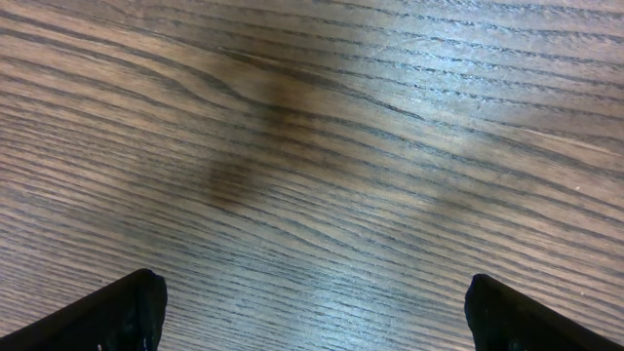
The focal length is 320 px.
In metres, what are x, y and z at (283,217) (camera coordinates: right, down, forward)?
(-0.012, 0.016, 0.123)

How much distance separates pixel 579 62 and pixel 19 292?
23.8cm

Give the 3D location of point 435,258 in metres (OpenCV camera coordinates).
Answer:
(0.048, 0.032, 0.123)

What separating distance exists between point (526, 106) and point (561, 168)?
0.026 meters

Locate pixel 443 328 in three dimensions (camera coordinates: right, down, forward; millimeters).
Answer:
(54, 63, 130)

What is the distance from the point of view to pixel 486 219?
0.118 metres

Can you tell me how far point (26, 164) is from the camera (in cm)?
12.4

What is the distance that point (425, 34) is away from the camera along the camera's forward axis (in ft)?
0.344

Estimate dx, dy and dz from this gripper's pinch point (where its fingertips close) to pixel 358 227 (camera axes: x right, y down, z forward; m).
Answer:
(0.018, -0.014, 0.027)

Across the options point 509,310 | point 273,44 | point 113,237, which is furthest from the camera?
point 113,237

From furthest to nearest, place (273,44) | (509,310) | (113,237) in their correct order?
(113,237)
(273,44)
(509,310)

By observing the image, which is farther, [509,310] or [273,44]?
[273,44]

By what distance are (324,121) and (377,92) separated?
2.1 cm

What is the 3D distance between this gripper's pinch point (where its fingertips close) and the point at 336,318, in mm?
46

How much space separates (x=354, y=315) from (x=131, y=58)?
0.131 metres

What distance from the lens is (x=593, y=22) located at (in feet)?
0.332

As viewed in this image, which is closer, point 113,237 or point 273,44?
point 273,44

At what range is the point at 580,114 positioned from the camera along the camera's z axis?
0.353 feet

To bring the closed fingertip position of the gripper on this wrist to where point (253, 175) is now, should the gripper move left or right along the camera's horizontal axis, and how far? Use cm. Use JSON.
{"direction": "left", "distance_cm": 2.1}

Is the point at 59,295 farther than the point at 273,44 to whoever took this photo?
Yes

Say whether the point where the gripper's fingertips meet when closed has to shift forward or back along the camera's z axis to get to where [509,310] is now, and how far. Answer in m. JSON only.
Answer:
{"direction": "back", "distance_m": 0.020}

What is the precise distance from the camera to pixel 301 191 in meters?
0.120

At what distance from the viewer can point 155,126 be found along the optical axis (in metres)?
0.118

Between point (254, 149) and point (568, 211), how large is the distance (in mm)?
118

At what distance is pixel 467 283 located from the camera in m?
0.125

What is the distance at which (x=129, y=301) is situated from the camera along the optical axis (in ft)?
0.265
